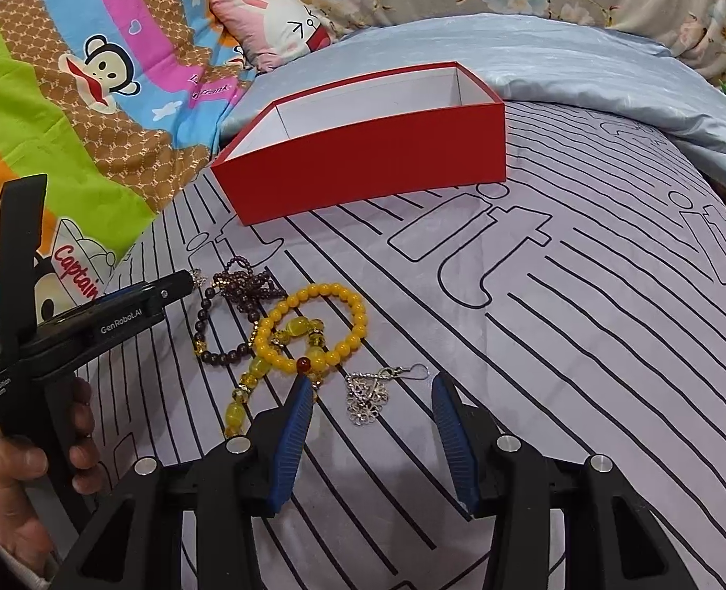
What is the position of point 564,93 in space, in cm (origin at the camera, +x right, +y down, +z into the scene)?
(24.6, -25.3, 28.6)

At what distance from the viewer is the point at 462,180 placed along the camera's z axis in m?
0.228

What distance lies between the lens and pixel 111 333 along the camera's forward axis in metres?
0.123

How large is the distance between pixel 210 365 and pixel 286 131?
1.040 ft

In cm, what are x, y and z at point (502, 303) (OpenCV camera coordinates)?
(7.3, 0.4, 16.0)

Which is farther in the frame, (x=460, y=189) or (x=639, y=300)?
(x=460, y=189)

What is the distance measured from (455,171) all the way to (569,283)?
0.118 metres

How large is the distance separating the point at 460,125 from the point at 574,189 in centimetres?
10.0

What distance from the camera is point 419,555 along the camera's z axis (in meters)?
0.096

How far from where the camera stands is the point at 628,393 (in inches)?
4.23

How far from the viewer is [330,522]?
4.48 inches

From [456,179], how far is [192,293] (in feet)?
0.740

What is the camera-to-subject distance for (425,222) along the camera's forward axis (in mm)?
214

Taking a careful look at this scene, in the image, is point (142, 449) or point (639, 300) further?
point (142, 449)

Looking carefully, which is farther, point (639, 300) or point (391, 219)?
point (391, 219)

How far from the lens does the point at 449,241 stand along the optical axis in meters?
0.198

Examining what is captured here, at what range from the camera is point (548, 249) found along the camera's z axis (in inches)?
6.78

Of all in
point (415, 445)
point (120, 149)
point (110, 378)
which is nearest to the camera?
point (415, 445)

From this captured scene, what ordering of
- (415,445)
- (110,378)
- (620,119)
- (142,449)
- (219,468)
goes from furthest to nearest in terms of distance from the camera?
(620,119), (110,378), (142,449), (415,445), (219,468)

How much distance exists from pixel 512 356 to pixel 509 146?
0.212m

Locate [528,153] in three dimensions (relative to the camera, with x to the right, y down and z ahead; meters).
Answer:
(0.145, -0.126, 0.241)

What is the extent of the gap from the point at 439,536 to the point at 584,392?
89 millimetres

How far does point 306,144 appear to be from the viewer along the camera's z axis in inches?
8.31
